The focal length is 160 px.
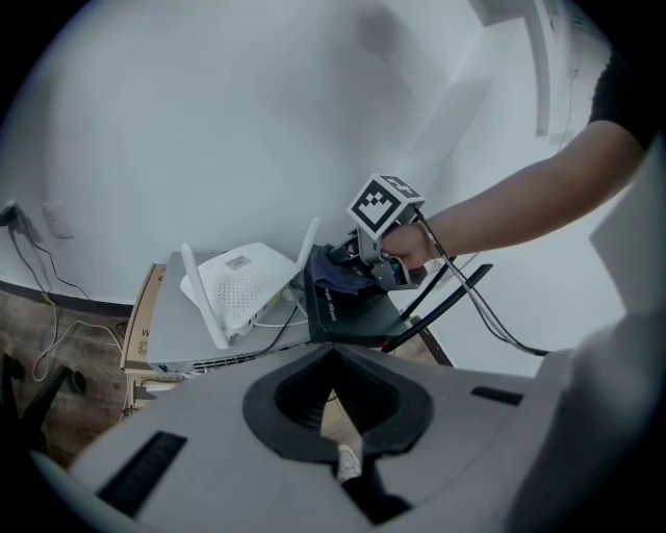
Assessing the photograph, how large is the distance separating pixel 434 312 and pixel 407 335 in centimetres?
5.4

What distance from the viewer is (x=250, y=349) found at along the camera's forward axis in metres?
0.179

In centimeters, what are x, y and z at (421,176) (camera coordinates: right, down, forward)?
(23.1, -23.6, 34.3)

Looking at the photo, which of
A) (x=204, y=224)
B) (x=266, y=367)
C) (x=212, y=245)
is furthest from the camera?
(x=212, y=245)

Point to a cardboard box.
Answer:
(145, 322)

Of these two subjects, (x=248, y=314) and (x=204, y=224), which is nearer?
(x=248, y=314)

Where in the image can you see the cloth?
(335,270)

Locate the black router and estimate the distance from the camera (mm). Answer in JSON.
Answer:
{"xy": [348, 313], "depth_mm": 240}

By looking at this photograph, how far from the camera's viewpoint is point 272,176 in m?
0.280

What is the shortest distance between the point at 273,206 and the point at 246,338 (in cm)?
27.2

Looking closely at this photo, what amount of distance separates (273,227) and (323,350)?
1.103ft

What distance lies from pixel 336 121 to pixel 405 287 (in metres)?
0.334

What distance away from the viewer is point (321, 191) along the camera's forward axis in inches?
13.59

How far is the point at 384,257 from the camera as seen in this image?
0.219 metres

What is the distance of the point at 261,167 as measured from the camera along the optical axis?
0.258 metres

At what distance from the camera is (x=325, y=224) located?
1.372 ft

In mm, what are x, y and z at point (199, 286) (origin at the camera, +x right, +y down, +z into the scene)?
(-121, 18, 117)

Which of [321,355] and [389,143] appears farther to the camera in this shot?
[389,143]

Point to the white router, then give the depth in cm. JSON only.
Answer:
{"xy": [238, 280], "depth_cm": 21.0}

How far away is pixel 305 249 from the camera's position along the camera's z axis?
311 millimetres

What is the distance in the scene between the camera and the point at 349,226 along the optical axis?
455 millimetres
